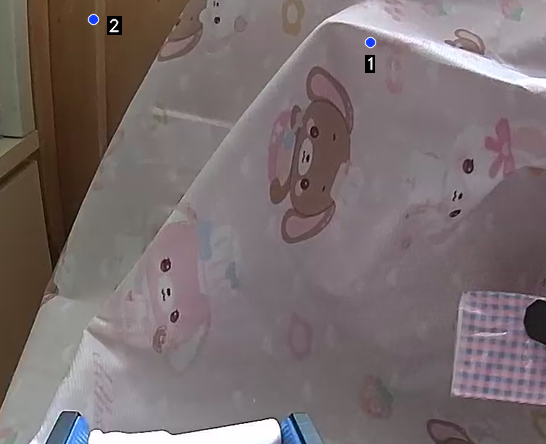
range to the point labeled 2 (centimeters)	57
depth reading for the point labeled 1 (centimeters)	24
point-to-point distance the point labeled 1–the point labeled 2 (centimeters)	49
